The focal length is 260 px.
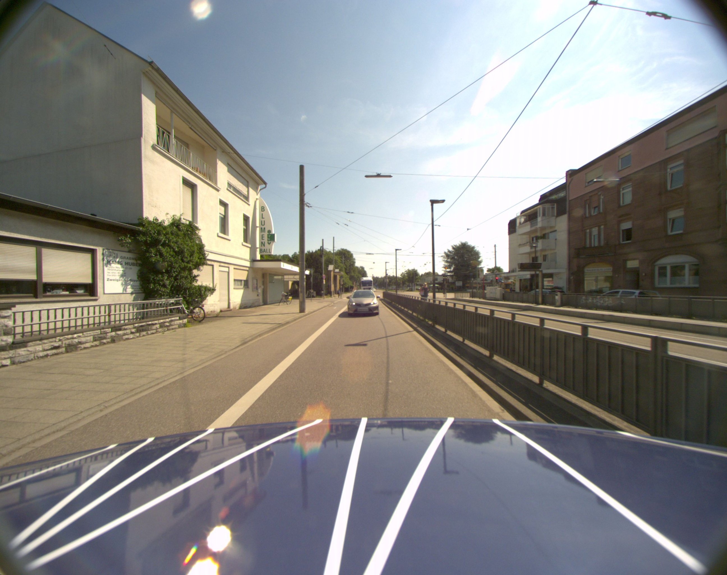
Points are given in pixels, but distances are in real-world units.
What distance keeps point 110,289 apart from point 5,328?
2715 mm

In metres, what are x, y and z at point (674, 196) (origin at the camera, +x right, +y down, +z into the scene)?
(23.35, -7.08, 19.25)

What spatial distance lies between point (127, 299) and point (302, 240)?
27.7 feet

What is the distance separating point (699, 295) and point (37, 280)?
111ft

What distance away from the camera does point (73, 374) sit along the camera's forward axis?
4.89 meters

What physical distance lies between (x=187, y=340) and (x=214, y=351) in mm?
1786

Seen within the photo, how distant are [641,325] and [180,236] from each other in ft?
66.2

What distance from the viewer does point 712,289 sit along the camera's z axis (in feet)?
56.5

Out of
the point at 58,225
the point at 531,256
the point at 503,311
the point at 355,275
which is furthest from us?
the point at 355,275

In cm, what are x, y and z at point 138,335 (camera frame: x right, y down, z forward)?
(-658, 130, 742)

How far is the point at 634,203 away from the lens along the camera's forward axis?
73.0 ft

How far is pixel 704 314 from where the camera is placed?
1030 centimetres

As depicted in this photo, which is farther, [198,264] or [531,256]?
[531,256]

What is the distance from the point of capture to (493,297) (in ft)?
87.8

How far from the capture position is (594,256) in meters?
25.1

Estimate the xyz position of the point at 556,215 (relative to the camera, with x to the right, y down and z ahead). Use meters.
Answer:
(23.41, -9.12, 31.18)

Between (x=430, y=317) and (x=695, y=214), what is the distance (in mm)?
23319

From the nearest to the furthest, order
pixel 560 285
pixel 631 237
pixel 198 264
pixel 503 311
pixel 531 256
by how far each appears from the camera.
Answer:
1. pixel 198 264
2. pixel 503 311
3. pixel 631 237
4. pixel 560 285
5. pixel 531 256

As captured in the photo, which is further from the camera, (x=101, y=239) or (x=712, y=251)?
(x=712, y=251)

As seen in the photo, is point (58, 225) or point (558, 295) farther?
point (558, 295)

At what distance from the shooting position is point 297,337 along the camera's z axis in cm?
899

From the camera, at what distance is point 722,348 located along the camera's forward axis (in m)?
7.34

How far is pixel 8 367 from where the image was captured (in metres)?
4.74
